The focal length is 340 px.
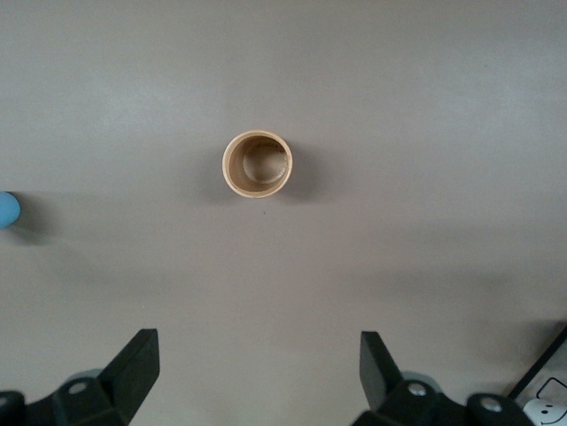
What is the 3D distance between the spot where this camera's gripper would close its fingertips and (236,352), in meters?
0.463

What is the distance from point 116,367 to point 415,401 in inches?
3.86

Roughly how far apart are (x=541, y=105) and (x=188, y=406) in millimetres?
752

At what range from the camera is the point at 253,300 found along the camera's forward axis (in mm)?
567

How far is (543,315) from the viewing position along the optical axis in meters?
0.553

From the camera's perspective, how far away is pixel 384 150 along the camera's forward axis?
1.694ft

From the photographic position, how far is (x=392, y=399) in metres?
0.102

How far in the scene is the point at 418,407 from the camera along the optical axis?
0.096 meters

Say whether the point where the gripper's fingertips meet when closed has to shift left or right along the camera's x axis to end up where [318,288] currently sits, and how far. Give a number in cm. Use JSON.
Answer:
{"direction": "right", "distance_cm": 6.4}

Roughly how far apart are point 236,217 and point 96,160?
0.781 ft

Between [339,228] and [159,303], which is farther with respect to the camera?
[159,303]

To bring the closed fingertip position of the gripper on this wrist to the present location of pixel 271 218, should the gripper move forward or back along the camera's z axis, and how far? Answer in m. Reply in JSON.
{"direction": "forward", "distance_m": 0.378}

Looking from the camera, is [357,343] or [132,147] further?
[357,343]

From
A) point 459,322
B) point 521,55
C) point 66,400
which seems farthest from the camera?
point 459,322

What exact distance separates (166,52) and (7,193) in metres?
0.345

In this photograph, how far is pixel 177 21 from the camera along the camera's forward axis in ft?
1.626

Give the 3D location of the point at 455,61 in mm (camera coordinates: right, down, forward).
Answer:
(246, -220, 491)

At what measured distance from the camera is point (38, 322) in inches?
23.24

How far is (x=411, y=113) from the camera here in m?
0.506

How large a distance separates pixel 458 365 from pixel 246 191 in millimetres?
469

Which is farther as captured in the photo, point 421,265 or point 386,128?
point 421,265

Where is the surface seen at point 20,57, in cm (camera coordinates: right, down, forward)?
(-39.9, -23.7, 51.3)

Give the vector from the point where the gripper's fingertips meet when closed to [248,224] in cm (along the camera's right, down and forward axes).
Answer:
(-4.8, -4.4, 38.1)

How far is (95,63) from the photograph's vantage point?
51.0 centimetres

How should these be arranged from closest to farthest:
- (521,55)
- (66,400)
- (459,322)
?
(66,400) < (521,55) < (459,322)

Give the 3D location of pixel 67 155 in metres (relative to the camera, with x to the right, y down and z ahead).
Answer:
(-0.344, -0.092, 0.536)

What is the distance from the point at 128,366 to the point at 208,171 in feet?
1.424
